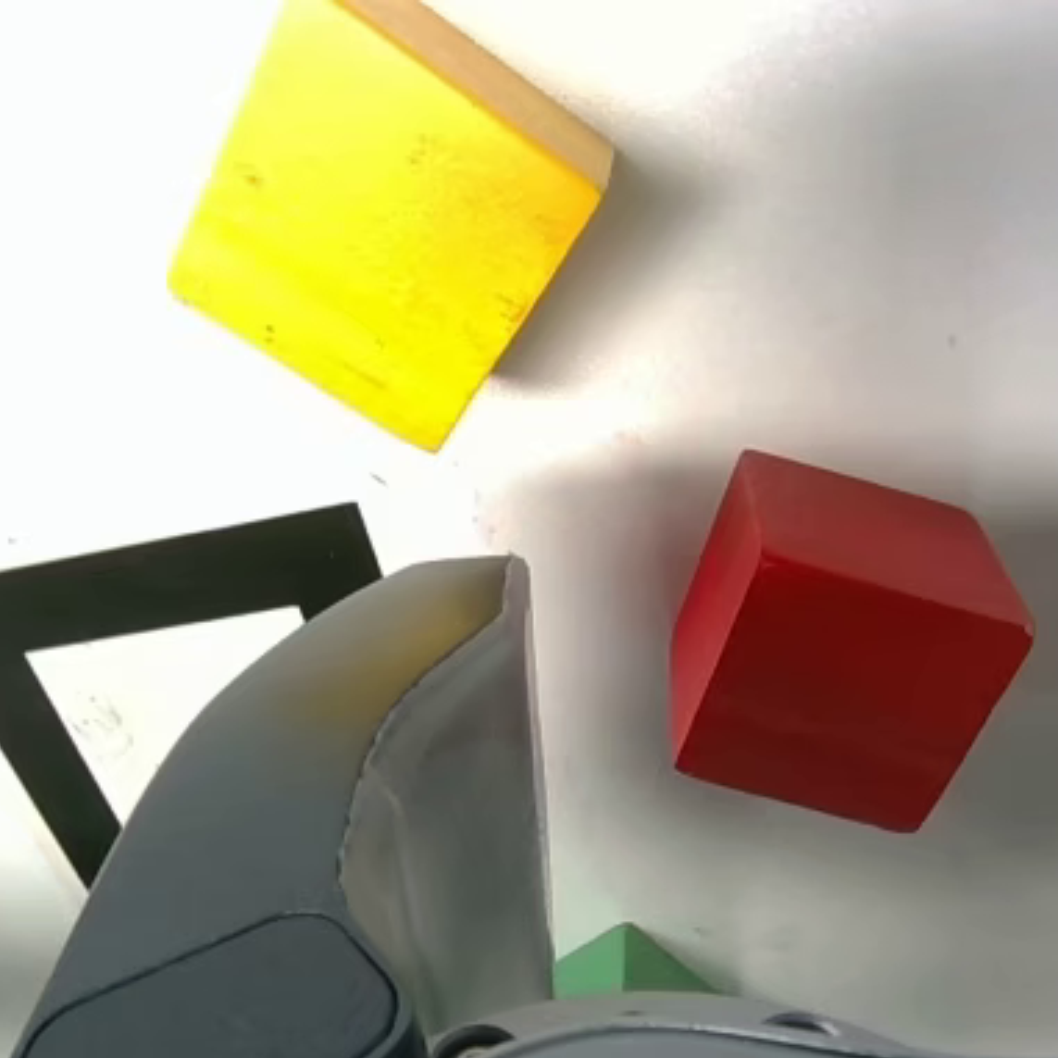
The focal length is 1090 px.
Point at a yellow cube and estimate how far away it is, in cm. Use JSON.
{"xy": [401, 192], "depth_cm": 12.7}
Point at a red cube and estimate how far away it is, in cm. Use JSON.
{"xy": [851, 640], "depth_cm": 15.2}
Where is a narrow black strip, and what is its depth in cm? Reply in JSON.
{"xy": [304, 562], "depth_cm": 20.2}
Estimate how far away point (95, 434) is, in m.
0.192
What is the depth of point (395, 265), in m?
0.131
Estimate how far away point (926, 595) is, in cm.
14.9
